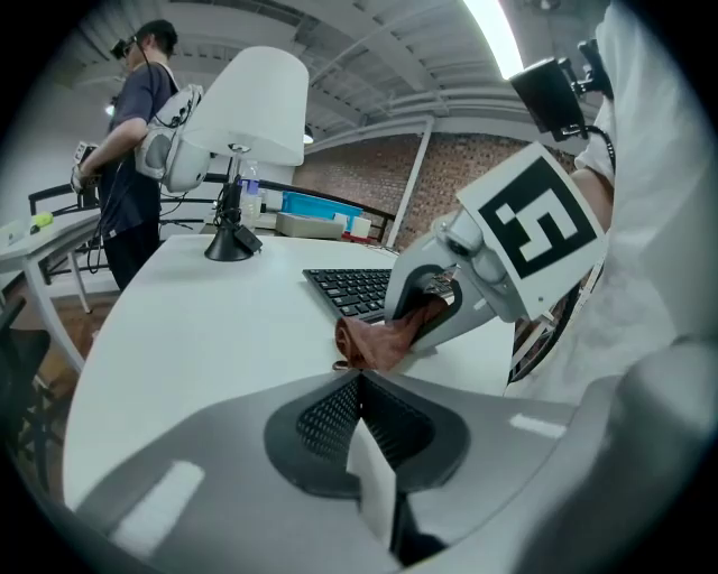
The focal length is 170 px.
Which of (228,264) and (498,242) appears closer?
(498,242)

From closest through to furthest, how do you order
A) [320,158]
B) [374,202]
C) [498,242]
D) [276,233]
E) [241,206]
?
[498,242]
[241,206]
[276,233]
[374,202]
[320,158]

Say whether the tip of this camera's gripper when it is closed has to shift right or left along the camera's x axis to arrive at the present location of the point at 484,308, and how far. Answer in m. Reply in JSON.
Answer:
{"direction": "right", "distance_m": 0.095}

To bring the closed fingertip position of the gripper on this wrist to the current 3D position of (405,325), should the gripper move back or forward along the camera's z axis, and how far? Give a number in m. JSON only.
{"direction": "forward", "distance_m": 0.054}

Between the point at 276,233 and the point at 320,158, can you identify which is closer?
the point at 276,233

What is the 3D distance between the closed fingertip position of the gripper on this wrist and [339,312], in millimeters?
96

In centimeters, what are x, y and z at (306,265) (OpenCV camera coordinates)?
(-10.8, -4.5, 33.7)

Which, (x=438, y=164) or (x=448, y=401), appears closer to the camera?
(x=448, y=401)

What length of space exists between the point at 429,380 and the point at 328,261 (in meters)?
0.313

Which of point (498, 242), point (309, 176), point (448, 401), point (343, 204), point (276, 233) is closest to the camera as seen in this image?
point (448, 401)

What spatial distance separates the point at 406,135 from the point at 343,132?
6.223 feet

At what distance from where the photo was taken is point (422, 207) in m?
2.196

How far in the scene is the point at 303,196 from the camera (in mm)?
728

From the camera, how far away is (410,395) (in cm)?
7.1

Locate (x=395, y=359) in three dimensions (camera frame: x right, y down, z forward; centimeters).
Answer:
(3.2, 6.4, 14.2)

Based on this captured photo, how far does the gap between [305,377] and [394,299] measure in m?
0.112

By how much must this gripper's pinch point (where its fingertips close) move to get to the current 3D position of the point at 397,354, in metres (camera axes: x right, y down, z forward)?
(0.026, 0.008, 0.035)

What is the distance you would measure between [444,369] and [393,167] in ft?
10.370

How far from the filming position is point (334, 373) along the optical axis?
9.9cm

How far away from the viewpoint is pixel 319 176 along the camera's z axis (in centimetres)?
413.0

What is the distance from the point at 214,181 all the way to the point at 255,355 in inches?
65.78

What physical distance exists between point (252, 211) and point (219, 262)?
0.953ft

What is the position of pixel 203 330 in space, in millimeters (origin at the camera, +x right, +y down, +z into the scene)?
(-150, 42, 127)

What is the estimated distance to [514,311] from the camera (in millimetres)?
104

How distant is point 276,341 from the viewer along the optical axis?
0.491 ft

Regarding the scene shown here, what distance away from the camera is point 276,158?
25.3 cm

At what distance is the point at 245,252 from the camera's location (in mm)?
287
